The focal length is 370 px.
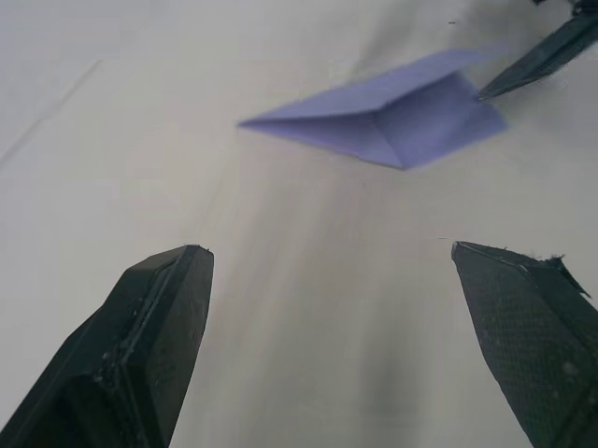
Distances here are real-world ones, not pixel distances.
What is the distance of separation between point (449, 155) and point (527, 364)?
173mm

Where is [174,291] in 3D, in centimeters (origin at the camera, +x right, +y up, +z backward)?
(-2.4, -1.3, -7.0)

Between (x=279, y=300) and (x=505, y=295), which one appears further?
(x=279, y=300)

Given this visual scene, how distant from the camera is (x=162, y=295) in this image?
2.65 inches

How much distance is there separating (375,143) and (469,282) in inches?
6.00

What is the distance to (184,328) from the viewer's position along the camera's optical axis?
0.246ft

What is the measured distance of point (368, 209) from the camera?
0.687ft

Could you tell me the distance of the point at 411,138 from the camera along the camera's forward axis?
0.230 m

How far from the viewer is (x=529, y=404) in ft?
0.224

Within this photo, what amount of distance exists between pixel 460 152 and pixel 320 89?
11.0cm

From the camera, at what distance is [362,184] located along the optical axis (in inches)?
8.61

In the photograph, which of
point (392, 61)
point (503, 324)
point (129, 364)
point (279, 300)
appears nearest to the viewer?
point (129, 364)

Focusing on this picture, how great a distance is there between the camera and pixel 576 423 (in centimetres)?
5.9

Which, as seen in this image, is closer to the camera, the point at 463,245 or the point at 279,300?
the point at 463,245

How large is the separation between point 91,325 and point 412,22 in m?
0.315

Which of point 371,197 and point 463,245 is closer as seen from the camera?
point 463,245

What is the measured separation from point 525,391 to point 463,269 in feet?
0.111

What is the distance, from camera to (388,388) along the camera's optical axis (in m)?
0.150

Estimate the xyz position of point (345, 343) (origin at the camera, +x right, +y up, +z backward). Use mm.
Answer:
(21, -55, -167)

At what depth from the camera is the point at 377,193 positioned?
0.214 metres

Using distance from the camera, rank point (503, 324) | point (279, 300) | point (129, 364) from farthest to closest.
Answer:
point (279, 300)
point (503, 324)
point (129, 364)

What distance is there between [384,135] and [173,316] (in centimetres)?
19.6

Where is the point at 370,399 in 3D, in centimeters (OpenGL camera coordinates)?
(2.9, -7.2, -15.0)
